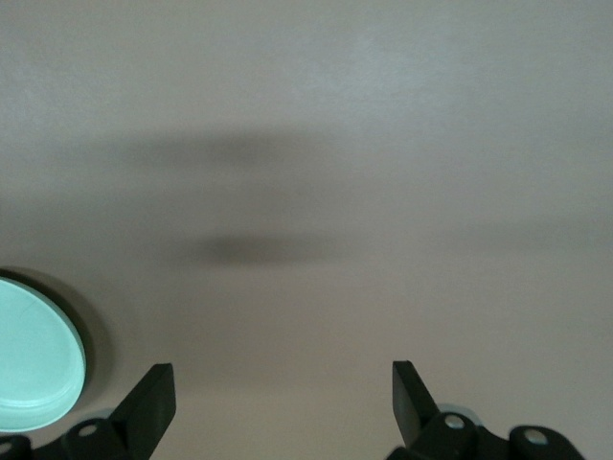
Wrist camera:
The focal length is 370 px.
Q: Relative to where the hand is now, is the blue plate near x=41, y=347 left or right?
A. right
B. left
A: B
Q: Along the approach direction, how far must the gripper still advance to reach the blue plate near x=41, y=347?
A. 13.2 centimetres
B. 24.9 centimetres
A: B
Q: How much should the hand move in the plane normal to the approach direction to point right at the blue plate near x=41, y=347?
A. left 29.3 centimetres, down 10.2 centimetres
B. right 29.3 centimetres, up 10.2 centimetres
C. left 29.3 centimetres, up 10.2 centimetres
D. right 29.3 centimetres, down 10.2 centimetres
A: A
